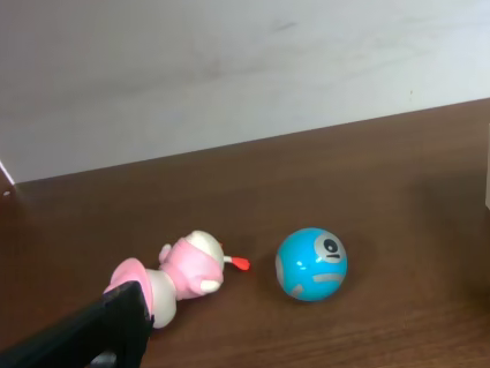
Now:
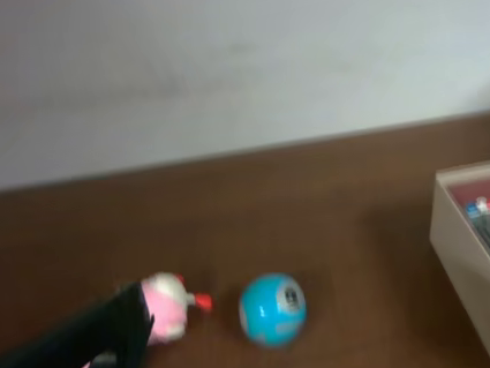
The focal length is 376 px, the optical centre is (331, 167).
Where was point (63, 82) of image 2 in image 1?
[116, 69]
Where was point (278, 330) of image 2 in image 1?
[316, 281]
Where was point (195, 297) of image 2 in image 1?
[232, 259]
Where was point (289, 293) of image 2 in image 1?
[329, 244]
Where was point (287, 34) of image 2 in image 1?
[327, 10]
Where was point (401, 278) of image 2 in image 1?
[454, 240]
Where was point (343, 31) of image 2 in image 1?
[383, 4]
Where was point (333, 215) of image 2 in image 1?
[377, 185]
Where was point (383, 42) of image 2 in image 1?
[425, 13]
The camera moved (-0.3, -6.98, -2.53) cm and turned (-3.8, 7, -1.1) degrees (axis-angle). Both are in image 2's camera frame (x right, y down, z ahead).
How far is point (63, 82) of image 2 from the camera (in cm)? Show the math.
In image 1: (116, 69)
Lens distortion: small
Without the rotation = (116, 69) rotated by (3.8, -7, 1.1) degrees = (47, 27)
Parallax in y = 27 - 82 = -55 px
Pixels from centre = 27 - 167 = -140 px
Depth = (focal length * move down - pixels from centre * move ahead) / parallax = (376 * (-6.98) - (-140) * (-2.53)) / (-55) = (-2624.48 - 354.2) / (-55) = -2978.68 / (-55) = 54.2 cm
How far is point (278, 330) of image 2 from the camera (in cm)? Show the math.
In image 1: (316, 281)
Lens distortion: small
Without the rotation = (316, 281) rotated by (3.8, -7, 1.1) degrees = (268, 255)
Parallax in y = 255 - 330 = -75 px
Pixels from centre = 255 - 167 = 88 px
Depth = (focal length * move down - pixels from centre * move ahead) / parallax = (376 * (-6.98) - 88 * (-2.53)) / (-75) = (-2624.48 - (-222.64)) / (-75) = -2401.84 / (-75) = 32.0 cm
